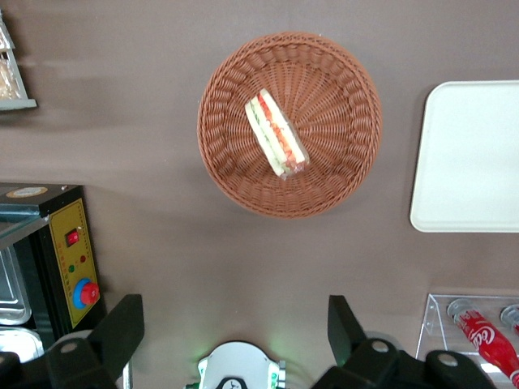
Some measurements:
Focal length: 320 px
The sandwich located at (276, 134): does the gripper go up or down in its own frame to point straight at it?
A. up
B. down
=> A
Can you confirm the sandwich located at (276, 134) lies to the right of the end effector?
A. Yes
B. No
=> A
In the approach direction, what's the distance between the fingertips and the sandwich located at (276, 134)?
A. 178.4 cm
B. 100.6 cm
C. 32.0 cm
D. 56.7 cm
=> C
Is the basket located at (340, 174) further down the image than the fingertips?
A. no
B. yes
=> A
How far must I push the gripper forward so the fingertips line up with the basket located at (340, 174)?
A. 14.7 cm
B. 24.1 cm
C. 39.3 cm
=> C
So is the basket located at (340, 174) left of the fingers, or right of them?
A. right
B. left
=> A
